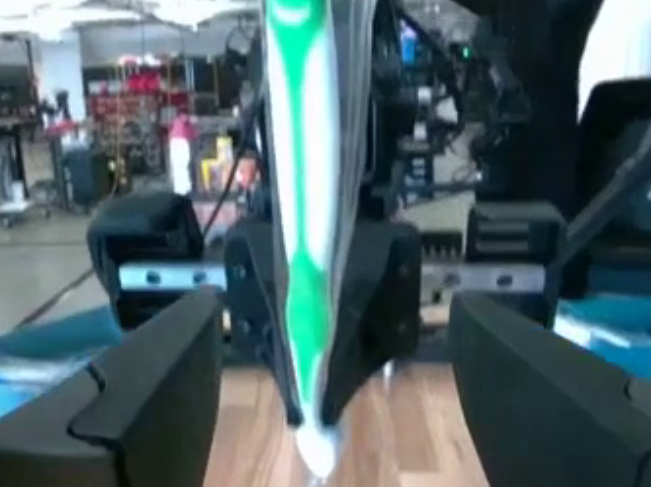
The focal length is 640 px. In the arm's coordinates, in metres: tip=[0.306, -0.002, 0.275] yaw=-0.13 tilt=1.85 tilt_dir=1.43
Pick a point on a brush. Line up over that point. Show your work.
Brush: pixel (298, 155)
Going straight down, the gripper lands at: (340, 328)
Error right in the image ≈ -0.006 m
Error up in the image ≈ 0.022 m
Image right, in the arm's axes = (cos(yaw), sin(yaw)) = (cos(-0.13), sin(-0.13)) = (0.992, -0.130)
Image up, in the arm's axes = (-sin(yaw), cos(yaw)) = (0.130, 0.992)
Move = error right · image right + error up · image up = -0.006 · (0.992, -0.130) + 0.022 · (0.130, 0.992) = (-0.003, 0.023) m
Goal = tip + move = (0.306, -0.002) + (-0.003, 0.023) = (0.303, 0.021) m
Length of the move = √((-0.003)² + 0.023²) = 0.023 m
Already lined up (within 0.02 m)? 0.023 ≥ 0.02, so no
